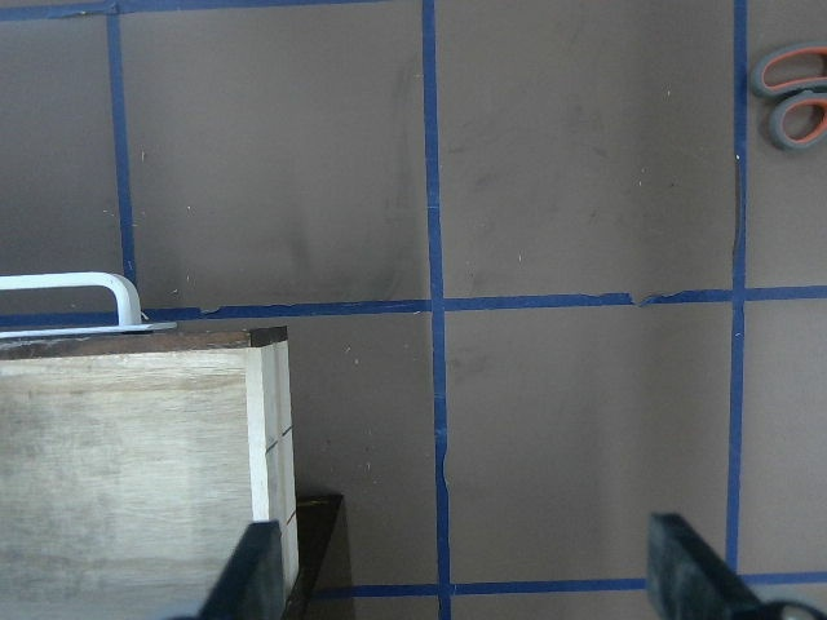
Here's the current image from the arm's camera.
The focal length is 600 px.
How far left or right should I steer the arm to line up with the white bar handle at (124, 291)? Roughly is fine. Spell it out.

left one hundred seventy-three millimetres

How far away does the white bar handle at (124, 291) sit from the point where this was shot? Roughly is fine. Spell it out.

three hundred twenty-eight millimetres

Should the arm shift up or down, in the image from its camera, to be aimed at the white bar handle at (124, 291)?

up

